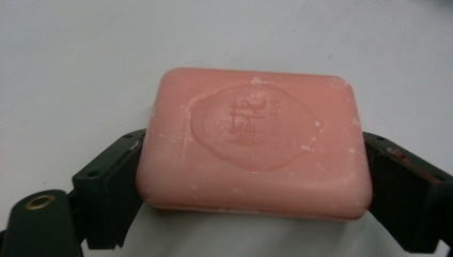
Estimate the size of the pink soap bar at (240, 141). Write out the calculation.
Real size ≈ 6.8 cm
Edges: (147, 135), (363, 149)
Apparent size = sqrt((363 - 147)^2 + (149 - 135)^2) = 216 px
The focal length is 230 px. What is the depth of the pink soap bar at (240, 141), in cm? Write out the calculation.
Depth = focal length * real size / apparent size = 230 * 6.8 / 216 = 7.2 cm
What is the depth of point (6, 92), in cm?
11.8
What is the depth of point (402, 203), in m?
0.067
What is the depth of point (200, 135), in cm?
7.2
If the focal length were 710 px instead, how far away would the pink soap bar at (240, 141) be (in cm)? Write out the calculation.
Depth = focal length * real size / apparent size = 710 * 6.8 / 216 = 22.4 cm
